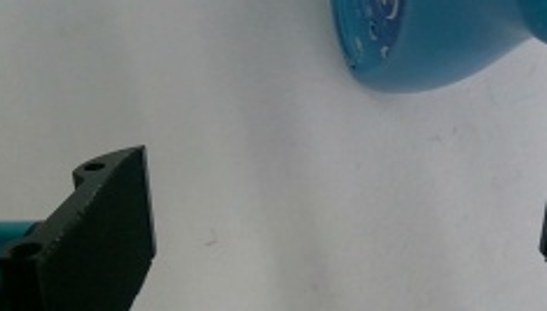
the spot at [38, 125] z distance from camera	9.1 in
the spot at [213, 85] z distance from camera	9.2 in
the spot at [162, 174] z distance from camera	9.2 in
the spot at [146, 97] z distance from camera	9.2 in
